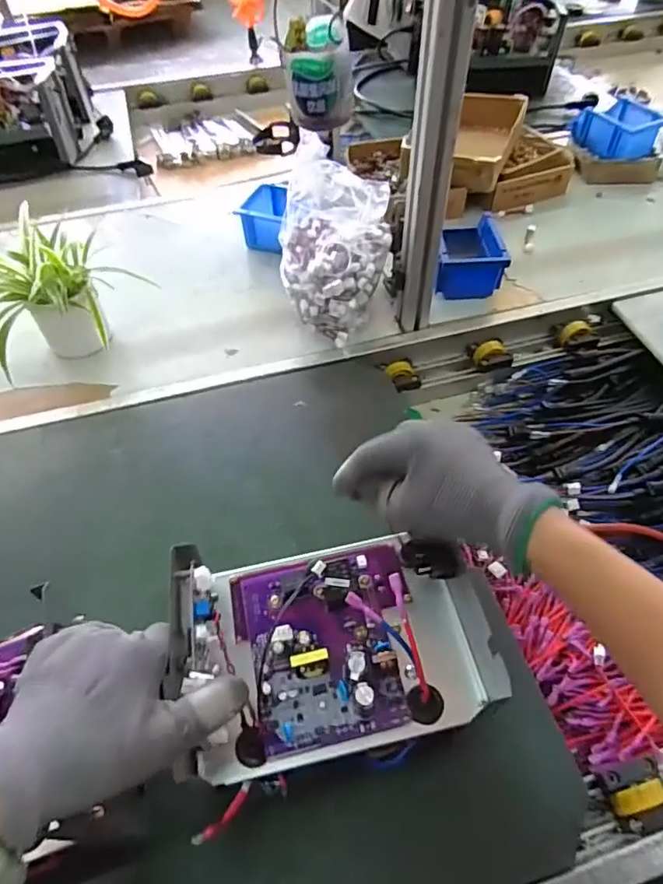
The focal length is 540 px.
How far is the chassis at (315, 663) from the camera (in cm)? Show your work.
Edges: (162, 683), (512, 685)
True size ≈ 24.9 cm
Size in pixels = sqrt((512 - 162)^2 + (685 - 683)^2) = 350 px
Depth = focal length * true size / size in pixels = 540 * 24.9 / 350 = 38.4 cm
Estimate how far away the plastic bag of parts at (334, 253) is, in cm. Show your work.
Edges: (303, 133), (341, 346)
True size ≈ 30.6 cm
Size in pixels = sqrt((341 - 303)^2 + (346 - 133)^2) = 216 px
Depth = focal length * true size / size in pixels = 540 * 30.6 / 216 = 76.5 cm
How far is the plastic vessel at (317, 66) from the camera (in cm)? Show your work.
Edges: (309, 19), (329, 131)
True size ≈ 10.5 cm
Size in pixels = sqrt((329 - 309)^2 + (131 - 19)^2) = 114 px
Depth = focal length * true size / size in pixels = 540 * 10.5 / 114 = 49.7 cm
